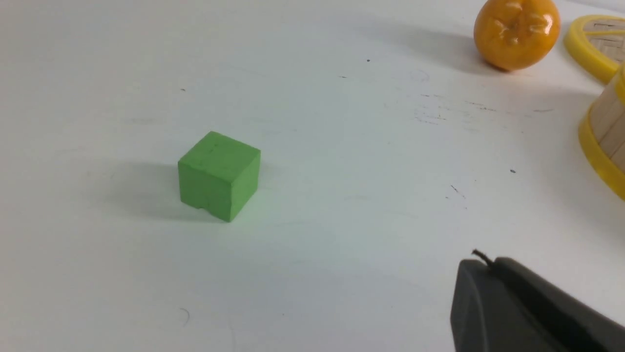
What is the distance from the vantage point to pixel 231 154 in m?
0.255

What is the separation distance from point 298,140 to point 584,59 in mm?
397

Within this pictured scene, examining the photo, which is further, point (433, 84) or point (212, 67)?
point (433, 84)

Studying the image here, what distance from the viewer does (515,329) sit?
3.40 inches

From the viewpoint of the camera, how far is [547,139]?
39.7cm

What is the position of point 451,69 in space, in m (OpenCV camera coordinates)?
(0.144, -0.118, 0.466)

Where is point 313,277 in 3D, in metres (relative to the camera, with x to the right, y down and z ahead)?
(-0.001, 0.054, 0.246)

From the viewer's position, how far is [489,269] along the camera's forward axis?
0.352 feet

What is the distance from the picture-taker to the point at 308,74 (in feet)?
1.336

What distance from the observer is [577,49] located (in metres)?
0.534

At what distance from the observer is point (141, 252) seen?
0.786ft

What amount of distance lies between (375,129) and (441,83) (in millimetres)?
121

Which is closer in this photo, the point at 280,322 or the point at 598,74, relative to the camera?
the point at 280,322

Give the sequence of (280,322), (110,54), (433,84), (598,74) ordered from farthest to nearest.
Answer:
1. (598,74)
2. (433,84)
3. (110,54)
4. (280,322)

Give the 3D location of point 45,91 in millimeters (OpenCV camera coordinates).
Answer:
(-198, -67, 326)

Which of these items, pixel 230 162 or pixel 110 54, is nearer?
pixel 230 162

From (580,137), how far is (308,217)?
28.5cm

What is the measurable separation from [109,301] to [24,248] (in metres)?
0.057

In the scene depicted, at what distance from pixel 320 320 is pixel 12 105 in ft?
0.854

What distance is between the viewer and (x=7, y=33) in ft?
1.226

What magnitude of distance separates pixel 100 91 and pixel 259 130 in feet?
0.408

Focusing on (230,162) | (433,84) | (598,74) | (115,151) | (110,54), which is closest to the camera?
(230,162)

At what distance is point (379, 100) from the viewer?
1.297 feet
